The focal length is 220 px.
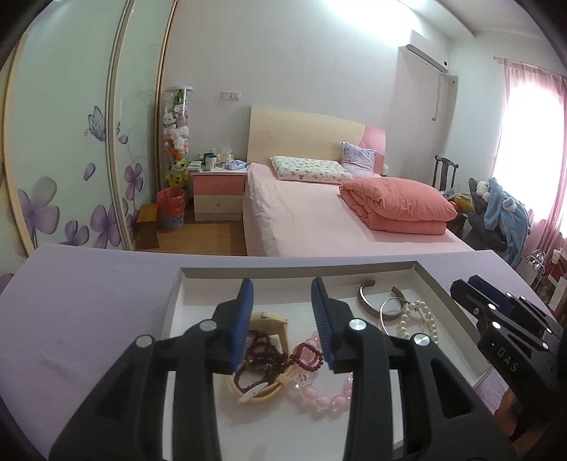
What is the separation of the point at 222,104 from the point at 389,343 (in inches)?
82.90

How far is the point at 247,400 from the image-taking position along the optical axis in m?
0.12

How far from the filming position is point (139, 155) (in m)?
1.35

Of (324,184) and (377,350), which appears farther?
(324,184)

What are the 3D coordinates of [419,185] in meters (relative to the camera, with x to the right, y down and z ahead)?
(0.911, -0.305, 1.220)

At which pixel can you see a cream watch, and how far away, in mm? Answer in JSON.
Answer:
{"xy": [269, 321], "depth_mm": 169}

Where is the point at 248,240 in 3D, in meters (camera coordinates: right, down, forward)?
(-0.216, 0.057, 1.373)

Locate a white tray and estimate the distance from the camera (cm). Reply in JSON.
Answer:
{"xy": [283, 272], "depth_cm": 24.3}

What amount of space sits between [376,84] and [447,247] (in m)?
1.87

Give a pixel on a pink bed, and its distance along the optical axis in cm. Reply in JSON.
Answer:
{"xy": [319, 220], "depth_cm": 115.4}

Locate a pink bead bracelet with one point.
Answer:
(319, 403)

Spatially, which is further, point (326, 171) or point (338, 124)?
point (338, 124)

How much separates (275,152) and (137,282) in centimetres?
190.8

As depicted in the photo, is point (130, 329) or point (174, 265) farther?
point (174, 265)

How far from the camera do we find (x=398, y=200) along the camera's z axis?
41.97 inches

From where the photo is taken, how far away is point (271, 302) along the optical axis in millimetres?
234

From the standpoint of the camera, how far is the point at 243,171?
1730 mm

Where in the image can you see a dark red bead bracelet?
(258, 358)

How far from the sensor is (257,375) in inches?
5.54

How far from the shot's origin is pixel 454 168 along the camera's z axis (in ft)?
6.47

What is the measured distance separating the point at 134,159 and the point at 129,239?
588 millimetres

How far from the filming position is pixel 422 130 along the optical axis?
86.44 inches
